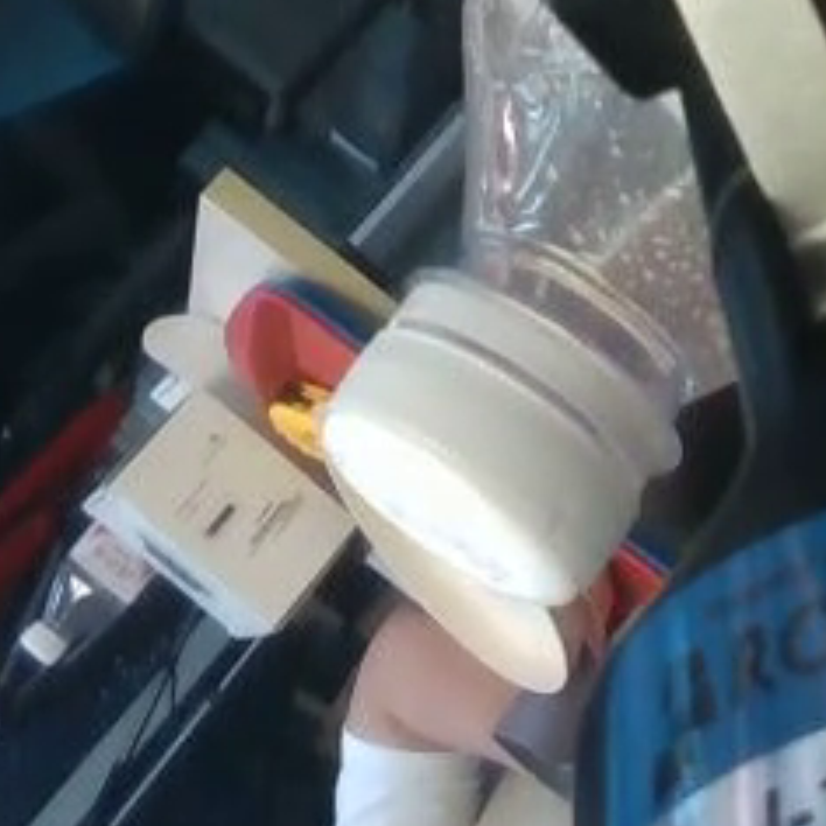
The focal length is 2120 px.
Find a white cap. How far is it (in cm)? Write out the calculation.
Position in the image: (481, 425)
Endpoints: (362, 351), (629, 531)
Size in the image = √((629 - 362)² + (531 - 351)²) = 322 px
True size ≈ 4.8 cm
Depth = focal length × true size / size in the image = 2120 × 4.8 / 322 = 31.6 cm
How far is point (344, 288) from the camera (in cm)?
128.0
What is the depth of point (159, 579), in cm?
165.0
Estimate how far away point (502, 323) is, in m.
0.31
